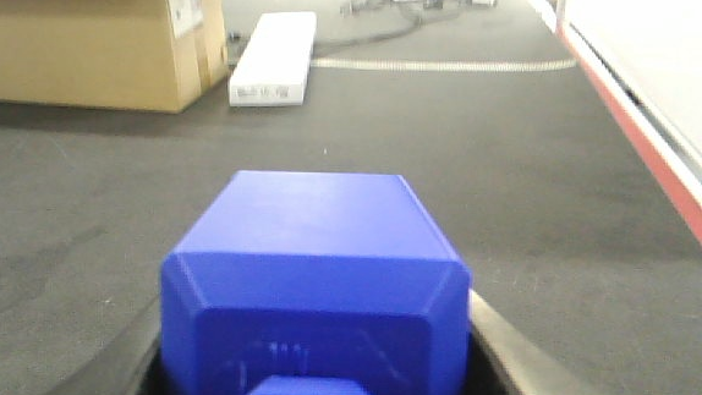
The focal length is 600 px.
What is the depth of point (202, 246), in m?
0.098
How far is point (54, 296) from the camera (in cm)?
62.5
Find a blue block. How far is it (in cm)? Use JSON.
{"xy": [306, 274], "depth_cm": 9.0}
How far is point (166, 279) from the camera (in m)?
0.093
